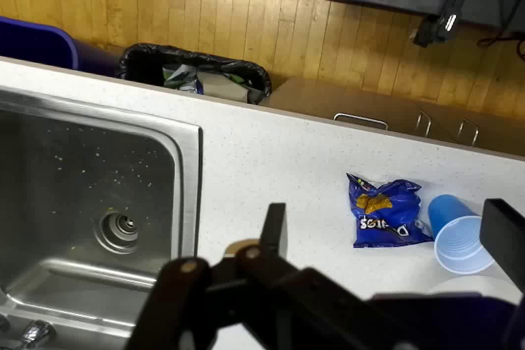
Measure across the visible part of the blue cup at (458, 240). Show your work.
Real size ≈ 13.0 cm
Endpoints: (445, 195), (469, 274)
Size in the image = sqrt((469 - 445)^2 + (274 - 195)^2) = 83 px
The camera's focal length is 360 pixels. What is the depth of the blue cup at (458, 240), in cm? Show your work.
Depth = focal length * real size / size in the image = 360 * 13.0 / 83 = 56.4 cm
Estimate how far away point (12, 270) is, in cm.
80.4
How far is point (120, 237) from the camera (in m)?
0.84
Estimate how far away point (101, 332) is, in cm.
77.4
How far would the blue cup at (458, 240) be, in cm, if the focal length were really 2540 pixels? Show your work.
Depth = focal length * real size / size in the image = 2540 * 13.0 / 83 = 397.8 cm
